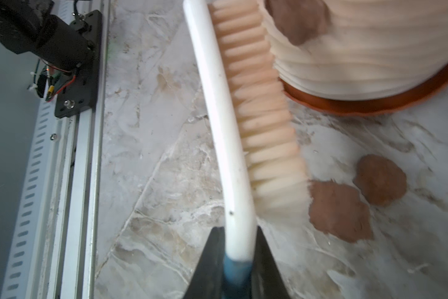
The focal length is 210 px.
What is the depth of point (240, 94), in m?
0.077
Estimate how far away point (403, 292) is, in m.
0.158
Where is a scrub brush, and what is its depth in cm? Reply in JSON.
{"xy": [248, 185], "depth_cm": 6.6}
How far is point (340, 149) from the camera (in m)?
0.205
